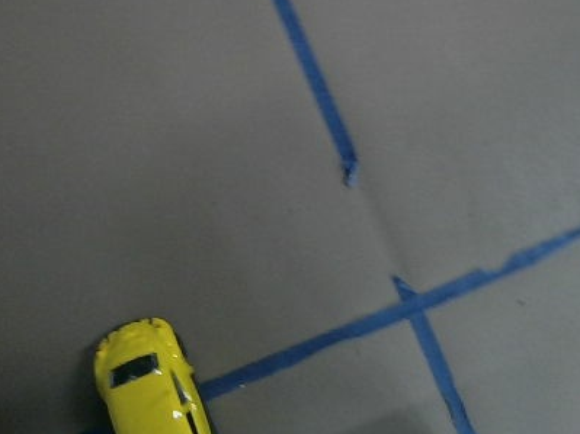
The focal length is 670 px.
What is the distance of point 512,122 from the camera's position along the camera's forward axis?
0.406 m

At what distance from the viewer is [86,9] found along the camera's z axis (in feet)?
1.306

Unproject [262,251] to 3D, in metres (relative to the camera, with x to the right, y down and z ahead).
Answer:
(-0.016, 0.020, 0.401)

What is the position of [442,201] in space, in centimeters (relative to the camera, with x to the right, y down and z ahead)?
(9.2, -1.0, 40.5)

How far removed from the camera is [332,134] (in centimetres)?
39.9

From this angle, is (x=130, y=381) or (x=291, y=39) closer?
(x=130, y=381)

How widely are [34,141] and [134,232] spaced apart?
0.267 feet

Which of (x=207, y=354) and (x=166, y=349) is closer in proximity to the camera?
(x=166, y=349)

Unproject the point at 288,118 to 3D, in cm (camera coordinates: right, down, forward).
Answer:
(-0.1, -5.9, 39.8)

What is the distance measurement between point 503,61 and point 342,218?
13.8cm

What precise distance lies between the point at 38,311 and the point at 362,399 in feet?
0.643

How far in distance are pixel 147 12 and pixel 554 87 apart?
25.3cm

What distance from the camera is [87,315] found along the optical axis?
397mm

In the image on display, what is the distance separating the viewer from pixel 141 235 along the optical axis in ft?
1.312

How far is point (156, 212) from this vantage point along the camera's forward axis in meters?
0.401

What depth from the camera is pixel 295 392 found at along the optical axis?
399mm

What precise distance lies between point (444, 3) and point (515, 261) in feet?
0.533

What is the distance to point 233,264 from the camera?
1.315 feet

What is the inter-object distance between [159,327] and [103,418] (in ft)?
0.209

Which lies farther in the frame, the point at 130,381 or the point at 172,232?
the point at 172,232

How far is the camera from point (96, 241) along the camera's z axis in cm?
39.9
